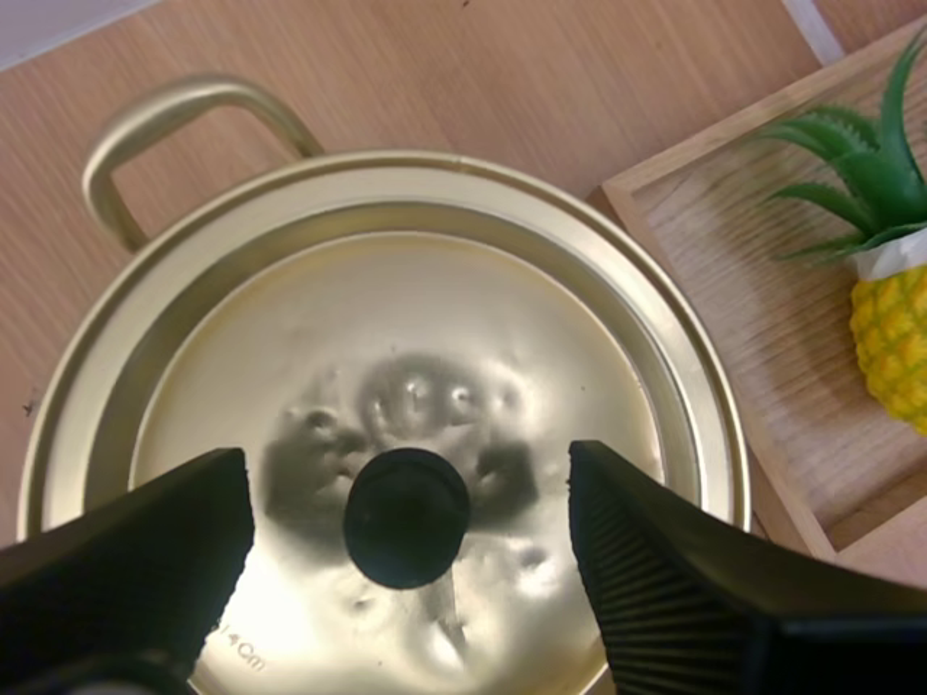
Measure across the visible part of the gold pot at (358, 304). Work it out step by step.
Actual size ≈ 16.7 cm
Opposite edges: (66, 354), (748, 491)
Size in the image = √((748 − 66)² + (491 − 354)²) = 696 px
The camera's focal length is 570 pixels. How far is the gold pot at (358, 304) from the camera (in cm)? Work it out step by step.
Distance = focal length × actual size ÷ size in the image = 570 × 16.7 ÷ 696 = 13.7 cm
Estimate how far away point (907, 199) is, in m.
0.174
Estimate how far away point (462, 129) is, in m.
0.222
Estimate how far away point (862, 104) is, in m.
0.226
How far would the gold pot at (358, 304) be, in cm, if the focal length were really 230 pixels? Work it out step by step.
Distance = focal length × actual size ÷ size in the image = 230 × 16.7 ÷ 696 = 5.5 cm
